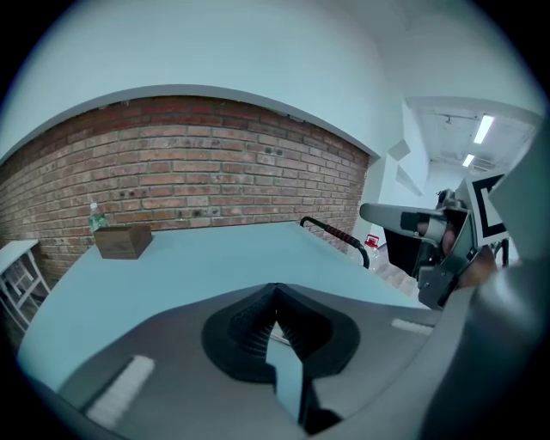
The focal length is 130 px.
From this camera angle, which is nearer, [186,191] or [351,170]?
[186,191]

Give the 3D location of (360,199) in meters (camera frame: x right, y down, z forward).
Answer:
(0.938, -0.212, 1.249)

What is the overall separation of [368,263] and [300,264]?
0.296 meters

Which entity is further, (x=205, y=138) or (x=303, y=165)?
(x=303, y=165)

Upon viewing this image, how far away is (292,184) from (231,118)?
51.8cm

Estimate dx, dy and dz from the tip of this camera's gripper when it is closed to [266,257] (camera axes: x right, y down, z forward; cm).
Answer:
(-3.7, 9.4, 37.8)

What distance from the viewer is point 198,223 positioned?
638 mm

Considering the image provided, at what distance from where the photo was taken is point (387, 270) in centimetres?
149.6

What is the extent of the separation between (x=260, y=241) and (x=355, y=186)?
1098 millimetres

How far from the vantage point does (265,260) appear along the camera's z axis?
470 mm

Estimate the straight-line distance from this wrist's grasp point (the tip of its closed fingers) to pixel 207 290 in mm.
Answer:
310

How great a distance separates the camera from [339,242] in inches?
51.17

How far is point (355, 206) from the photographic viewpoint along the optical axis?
1.234 metres

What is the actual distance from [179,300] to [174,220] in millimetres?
464

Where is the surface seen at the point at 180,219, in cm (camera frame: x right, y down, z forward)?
(-48.8, 0.2, 58.5)

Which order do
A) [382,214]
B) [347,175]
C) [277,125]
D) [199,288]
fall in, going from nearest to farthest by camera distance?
[382,214] → [199,288] → [277,125] → [347,175]

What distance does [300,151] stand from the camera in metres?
0.762

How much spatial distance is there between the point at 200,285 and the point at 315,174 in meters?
0.907

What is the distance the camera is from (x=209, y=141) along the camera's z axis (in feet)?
1.746

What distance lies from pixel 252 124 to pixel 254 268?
0.692m

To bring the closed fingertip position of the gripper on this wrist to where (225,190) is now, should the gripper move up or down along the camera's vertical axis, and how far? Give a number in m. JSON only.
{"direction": "up", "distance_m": 0.206}

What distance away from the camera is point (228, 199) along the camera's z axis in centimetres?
67.1

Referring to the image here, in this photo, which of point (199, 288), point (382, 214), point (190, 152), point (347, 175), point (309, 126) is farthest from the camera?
point (347, 175)

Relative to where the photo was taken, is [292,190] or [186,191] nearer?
[186,191]

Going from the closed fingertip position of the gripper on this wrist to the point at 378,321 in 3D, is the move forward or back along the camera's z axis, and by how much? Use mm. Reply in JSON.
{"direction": "back", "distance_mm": 67}

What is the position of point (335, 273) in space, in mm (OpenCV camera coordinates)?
(223, 198, 424)

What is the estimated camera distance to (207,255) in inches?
17.61
